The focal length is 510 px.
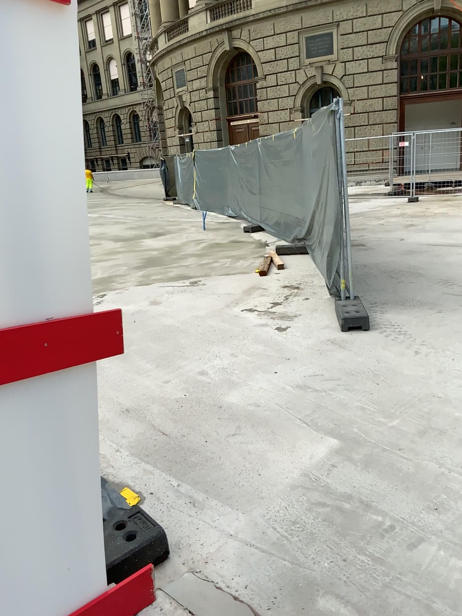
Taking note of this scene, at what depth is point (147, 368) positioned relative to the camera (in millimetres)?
4086

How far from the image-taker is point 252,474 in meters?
2.64

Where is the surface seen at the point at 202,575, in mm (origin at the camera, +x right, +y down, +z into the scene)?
(-117, 1058, 2016)

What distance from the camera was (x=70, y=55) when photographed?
1367 millimetres

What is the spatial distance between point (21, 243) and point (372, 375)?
2890 mm

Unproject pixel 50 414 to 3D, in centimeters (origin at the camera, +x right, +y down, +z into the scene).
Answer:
(-53, 31, 150)

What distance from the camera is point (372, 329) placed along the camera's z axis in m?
4.55

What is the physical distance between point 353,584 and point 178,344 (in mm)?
2857

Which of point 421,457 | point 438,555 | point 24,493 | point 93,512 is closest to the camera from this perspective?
point 24,493

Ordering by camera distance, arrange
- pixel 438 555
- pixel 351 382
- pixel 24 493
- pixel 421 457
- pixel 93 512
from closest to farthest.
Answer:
1. pixel 24 493
2. pixel 93 512
3. pixel 438 555
4. pixel 421 457
5. pixel 351 382

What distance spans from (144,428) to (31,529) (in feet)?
5.50

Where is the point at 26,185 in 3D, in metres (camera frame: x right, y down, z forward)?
(-0.54, -0.32, 1.34)

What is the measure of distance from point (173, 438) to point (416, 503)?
1389mm

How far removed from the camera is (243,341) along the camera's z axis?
14.8ft

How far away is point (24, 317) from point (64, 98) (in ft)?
1.99

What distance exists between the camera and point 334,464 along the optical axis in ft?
8.77

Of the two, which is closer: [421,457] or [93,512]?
[93,512]

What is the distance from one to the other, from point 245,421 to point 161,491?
31.2 inches

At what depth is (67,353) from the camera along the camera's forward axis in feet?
4.86

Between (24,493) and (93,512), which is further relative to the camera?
(93,512)

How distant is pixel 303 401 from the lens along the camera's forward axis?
3.38m

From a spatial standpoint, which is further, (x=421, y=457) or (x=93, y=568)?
(x=421, y=457)

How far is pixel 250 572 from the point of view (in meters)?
2.02
